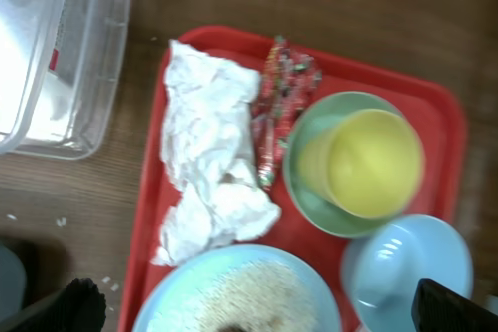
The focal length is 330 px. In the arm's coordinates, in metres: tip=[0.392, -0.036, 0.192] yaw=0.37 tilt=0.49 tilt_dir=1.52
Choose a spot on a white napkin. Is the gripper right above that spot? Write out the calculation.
White napkin: pixel (225, 211)
Where the gripper would land: (210, 218)
Gap right in the picture ≈ 0.012 m
Gap up in the picture ≈ 0.006 m
Picture right, in the arm's axes = (cos(yaw), sin(yaw)) = (cos(0.37), sin(0.37)) = (0.932, 0.362)
Picture up, in the arm's axes = (-sin(yaw), cos(yaw)) = (-0.362, 0.932)
Move = gap right × picture right + gap up × picture up = 0.012 × (0.932, 0.362) + 0.006 × (-0.362, 0.932) = (0.009, 0.010) m
Target = tip + move = (0.392, -0.036) + (0.009, 0.010) = (0.401, -0.026) m
Distance to move = √(0.009² + 0.010²) = 0.013 m
Lined up (within 0.02 m)? 0.013 < 0.02, so yes
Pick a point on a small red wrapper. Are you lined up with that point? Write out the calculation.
Small red wrapper: pixel (292, 76)
Where the gripper would land: (210, 218)
Gap right in the picture ≈ 0.071 m
Gap up in the picture ≈ 0.124 m
Picture right, in the arm's axes = (cos(yaw), sin(yaw)) = (cos(0.37), sin(0.37)) = (0.932, 0.362)
Picture up, in the arm's axes = (-sin(yaw), cos(yaw)) = (-0.362, 0.932)
Move = gap right × picture right + gap up × picture up = 0.071 × (0.932, 0.362) + 0.124 × (-0.362, 0.932) = (0.021, 0.141) m
Target = tip + move = (0.392, -0.036) + (0.021, 0.141) = (0.413, 0.105) m
Distance to move = √(0.021² + 0.141²) = 0.143 m
Lined up (within 0.02 m)? 0.143 ≥ 0.02, so no
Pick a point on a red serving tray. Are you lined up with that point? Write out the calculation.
Red serving tray: pixel (428, 105)
Where the gripper would land: (210, 218)
Gap right in the picture ≈ 0.222 m
Gap up in the picture ≈ 0.111 m
Picture right, in the arm's axes = (cos(yaw), sin(yaw)) = (cos(0.37), sin(0.37)) = (0.932, 0.362)
Picture up, in the arm's axes = (-sin(yaw), cos(yaw)) = (-0.362, 0.932)
Move = gap right × picture right + gap up × picture up = 0.222 × (0.932, 0.362) + 0.111 × (-0.362, 0.932) = (0.167, 0.184) m
Target = tip + move = (0.392, -0.036) + (0.167, 0.184) = (0.559, 0.148) m
Distance to move = √(0.167² + 0.184²) = 0.248 m
Lined up (within 0.02 m)? 0.248 ≥ 0.02, so no
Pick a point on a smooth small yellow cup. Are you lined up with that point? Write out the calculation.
Smooth small yellow cup: pixel (361, 161)
Where the gripper would land: (210, 218)
Gap right in the picture ≈ 0.107 m
Gap up in the picture ≈ 0.047 m
Picture right, in the arm's axes = (cos(yaw), sin(yaw)) = (cos(0.37), sin(0.37)) = (0.932, 0.362)
Picture up, in the arm's axes = (-sin(yaw), cos(yaw)) = (-0.362, 0.932)
Move = gap right × picture right + gap up × picture up = 0.107 × (0.932, 0.362) + 0.047 × (-0.362, 0.932) = (0.083, 0.083) m
Target = tip + move = (0.392, -0.036) + (0.083, 0.083) = (0.475, 0.047) m
Distance to move = √(0.083² + 0.083²) = 0.117 m
Lined up (within 0.02 m)? 0.117 ≥ 0.02, so no
